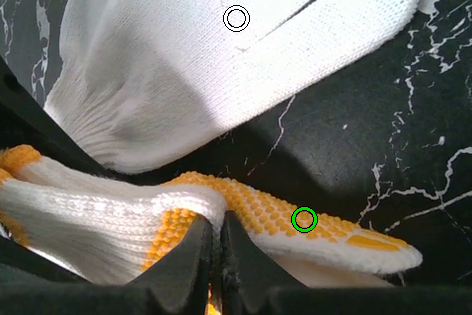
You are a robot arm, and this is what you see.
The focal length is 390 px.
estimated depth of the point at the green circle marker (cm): 13
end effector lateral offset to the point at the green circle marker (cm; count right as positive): +3
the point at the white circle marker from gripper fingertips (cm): 8
